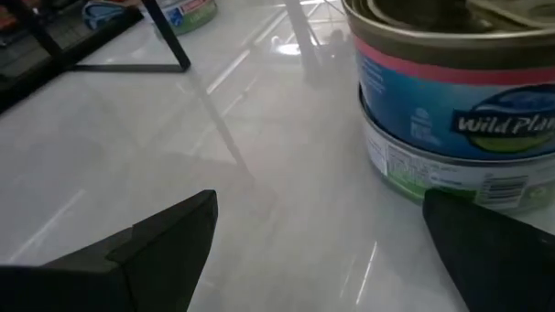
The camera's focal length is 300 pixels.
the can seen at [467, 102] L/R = right
